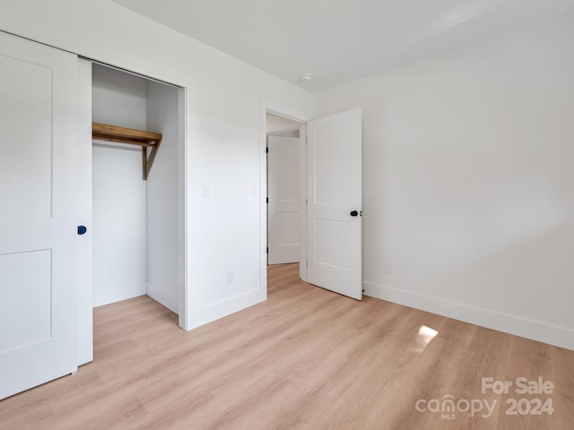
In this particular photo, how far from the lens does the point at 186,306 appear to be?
224cm

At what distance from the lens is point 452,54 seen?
243cm

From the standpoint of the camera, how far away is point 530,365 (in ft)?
5.81

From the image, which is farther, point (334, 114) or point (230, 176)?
point (334, 114)

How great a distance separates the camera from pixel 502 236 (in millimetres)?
2234

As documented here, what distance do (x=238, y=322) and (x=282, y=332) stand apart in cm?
43

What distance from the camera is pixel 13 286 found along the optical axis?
1.50 meters

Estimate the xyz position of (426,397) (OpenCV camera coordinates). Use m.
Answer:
(0.78, 1.02, 1.50)

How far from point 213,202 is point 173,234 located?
0.54 meters

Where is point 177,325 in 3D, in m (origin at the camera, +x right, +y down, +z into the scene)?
(-0.96, 0.96, 2.33)

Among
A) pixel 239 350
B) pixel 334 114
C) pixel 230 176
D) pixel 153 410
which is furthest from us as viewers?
pixel 334 114

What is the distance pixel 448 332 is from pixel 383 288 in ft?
2.61

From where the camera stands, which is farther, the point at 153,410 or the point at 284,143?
the point at 284,143

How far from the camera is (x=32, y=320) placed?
5.12 feet

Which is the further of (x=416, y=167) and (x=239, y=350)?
(x=416, y=167)

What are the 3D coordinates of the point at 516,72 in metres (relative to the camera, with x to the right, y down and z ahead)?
(1.84, -1.15, 2.15)

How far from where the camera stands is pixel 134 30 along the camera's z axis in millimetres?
1908

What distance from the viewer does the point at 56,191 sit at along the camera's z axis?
1622 mm

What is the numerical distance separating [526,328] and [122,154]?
4030mm

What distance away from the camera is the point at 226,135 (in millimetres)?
2504

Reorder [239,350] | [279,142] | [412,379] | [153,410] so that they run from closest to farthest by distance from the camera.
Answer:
[153,410] → [412,379] → [239,350] → [279,142]

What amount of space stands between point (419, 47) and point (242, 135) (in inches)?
70.4

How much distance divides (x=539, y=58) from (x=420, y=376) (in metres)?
2.51
